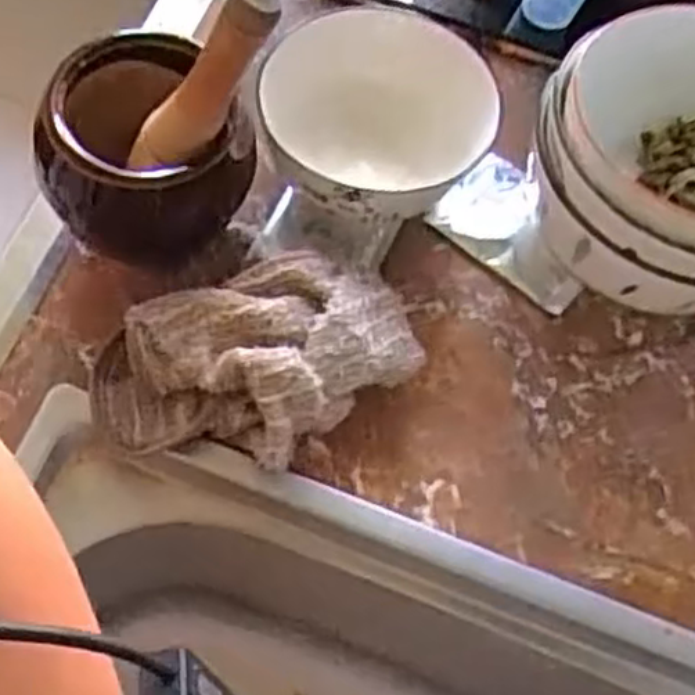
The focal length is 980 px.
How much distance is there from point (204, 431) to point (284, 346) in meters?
0.058

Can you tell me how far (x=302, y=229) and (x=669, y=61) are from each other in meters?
0.202

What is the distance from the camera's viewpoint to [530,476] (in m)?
0.507

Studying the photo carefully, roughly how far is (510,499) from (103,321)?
0.227 m

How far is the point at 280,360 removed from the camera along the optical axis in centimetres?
45.4

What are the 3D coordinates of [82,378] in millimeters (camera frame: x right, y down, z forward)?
(-135, 16, 486)

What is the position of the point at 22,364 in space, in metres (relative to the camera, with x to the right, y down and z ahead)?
(-0.167, 0.009, 0.486)

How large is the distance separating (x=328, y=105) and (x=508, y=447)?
0.216m

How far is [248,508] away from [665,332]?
9.54 inches

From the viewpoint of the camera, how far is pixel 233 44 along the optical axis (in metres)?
0.404

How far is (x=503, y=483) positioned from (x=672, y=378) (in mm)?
113

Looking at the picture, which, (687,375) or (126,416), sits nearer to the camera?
(126,416)

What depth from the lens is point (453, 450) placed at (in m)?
0.504

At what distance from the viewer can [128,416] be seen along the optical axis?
469mm

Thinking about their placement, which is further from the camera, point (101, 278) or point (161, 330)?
point (101, 278)

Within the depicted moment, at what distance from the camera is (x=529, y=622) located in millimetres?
482

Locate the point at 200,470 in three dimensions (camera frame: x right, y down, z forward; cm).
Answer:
(-7.2, 5.9, 47.1)

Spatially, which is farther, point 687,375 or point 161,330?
point 687,375

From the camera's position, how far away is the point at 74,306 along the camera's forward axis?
20.20 inches

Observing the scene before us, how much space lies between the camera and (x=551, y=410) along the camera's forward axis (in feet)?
1.723

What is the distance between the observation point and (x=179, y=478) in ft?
1.555
